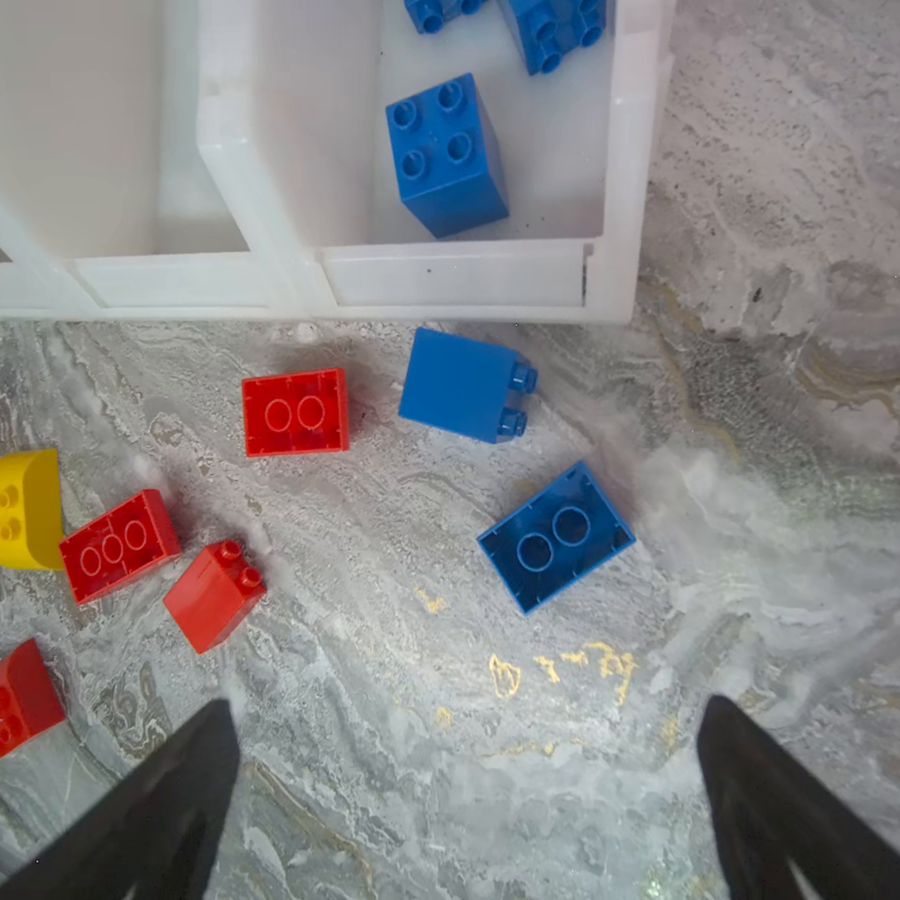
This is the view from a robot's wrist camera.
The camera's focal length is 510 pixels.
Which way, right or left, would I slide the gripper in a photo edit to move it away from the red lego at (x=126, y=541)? Right.
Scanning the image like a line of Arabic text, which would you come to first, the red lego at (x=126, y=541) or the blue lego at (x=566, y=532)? The blue lego.
